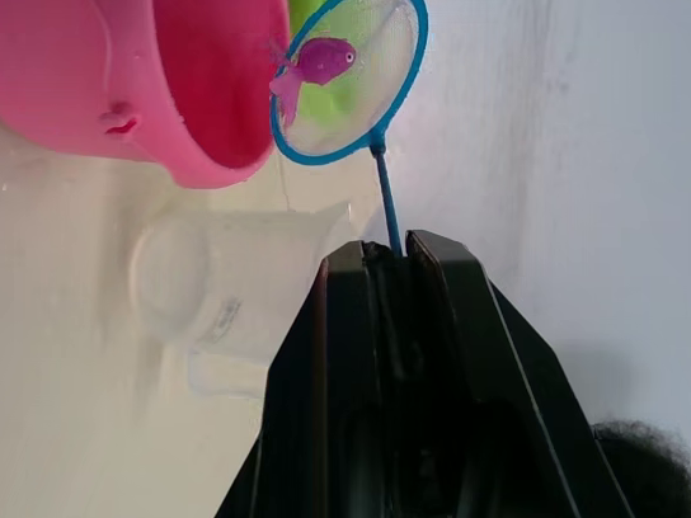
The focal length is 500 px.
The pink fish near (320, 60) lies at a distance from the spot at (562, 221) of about 645 mm.
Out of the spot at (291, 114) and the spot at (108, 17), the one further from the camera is the spot at (291, 114).
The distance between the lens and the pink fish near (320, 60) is 179 mm.
